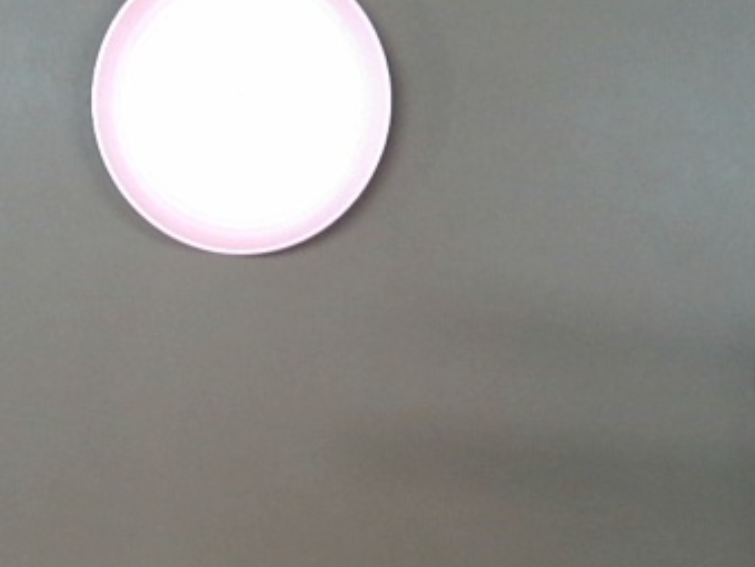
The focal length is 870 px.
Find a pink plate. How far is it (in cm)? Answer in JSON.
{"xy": [240, 81], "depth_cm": 58.5}
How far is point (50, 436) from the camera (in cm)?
64.6
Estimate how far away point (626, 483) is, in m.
0.638
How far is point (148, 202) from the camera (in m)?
0.590
